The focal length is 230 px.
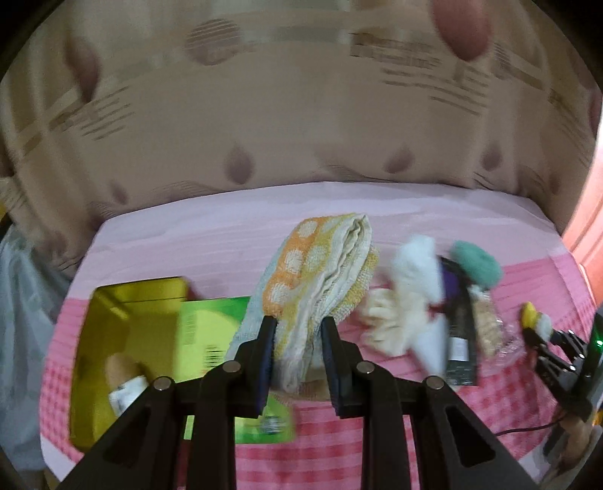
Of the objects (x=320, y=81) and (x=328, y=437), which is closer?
(x=328, y=437)

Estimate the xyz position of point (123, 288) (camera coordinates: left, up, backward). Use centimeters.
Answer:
(23.4, -3.9, -24.5)

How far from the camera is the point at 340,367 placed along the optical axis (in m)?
0.075

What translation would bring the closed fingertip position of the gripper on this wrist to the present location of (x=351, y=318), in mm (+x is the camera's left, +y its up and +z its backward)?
(-61, -31, -116)

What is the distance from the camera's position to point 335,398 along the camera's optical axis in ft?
0.222

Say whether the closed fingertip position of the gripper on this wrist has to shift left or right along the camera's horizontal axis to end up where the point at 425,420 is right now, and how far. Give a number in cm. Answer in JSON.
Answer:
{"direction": "right", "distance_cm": 4.0}

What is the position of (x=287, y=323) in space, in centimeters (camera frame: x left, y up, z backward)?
(0.5, -3.1, -11.1)

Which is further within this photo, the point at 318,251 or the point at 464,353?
the point at 464,353

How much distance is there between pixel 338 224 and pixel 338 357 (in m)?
0.085

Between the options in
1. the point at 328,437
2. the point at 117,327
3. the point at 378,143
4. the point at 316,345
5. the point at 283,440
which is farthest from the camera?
the point at 378,143

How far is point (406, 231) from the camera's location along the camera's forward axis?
0.322 metres

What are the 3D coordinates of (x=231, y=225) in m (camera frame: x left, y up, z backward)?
(0.104, 0.055, -0.357)

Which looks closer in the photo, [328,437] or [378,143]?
[328,437]

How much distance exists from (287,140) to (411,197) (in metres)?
0.238

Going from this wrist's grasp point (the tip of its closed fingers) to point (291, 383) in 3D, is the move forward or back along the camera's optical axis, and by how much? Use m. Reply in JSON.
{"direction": "back", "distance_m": 0.039}

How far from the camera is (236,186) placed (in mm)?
413

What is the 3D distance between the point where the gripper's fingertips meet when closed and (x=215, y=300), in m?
0.102

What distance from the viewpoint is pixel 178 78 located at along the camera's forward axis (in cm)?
22.4

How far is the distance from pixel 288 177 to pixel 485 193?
44.7 centimetres

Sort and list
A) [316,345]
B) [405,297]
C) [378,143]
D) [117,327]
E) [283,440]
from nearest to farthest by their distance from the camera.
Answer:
[316,345], [283,440], [405,297], [117,327], [378,143]

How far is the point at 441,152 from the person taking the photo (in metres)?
0.308

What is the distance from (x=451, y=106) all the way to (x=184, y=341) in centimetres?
42.2

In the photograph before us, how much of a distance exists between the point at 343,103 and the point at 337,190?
15.1 centimetres

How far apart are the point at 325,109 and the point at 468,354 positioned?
1.214ft

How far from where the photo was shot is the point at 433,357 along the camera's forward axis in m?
0.182

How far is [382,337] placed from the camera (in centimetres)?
20.1

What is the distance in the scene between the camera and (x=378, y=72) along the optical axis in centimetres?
20.7
